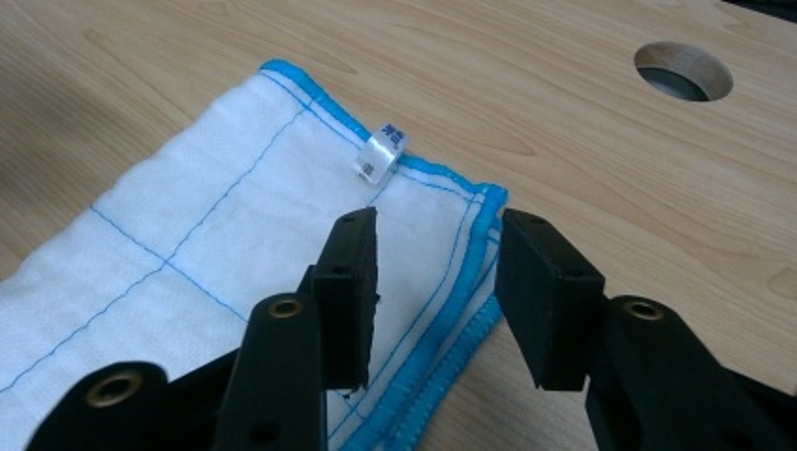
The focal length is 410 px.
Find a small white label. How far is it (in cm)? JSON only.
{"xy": [380, 149], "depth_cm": 15.5}
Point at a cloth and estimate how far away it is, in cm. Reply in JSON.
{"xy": [207, 226], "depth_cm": 14.7}
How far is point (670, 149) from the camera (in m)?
0.187
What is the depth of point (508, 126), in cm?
19.2
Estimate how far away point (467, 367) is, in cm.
13.3
